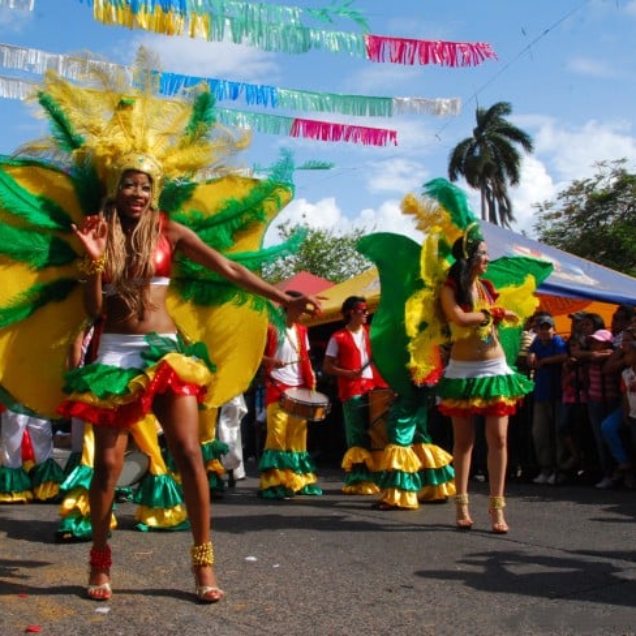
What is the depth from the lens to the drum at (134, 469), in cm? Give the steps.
Edges: (131, 445), (120, 488)
Real span across the line of sight ~ 28.9 cm
Span in the image = sqrt((131 - 120)**2 + (488 - 445)**2) = 44 px
Focal length ~ 850 px
Distance from the camera = focal length * real span / span in the image = 850 * 28.9 / 44 = 558.3 cm
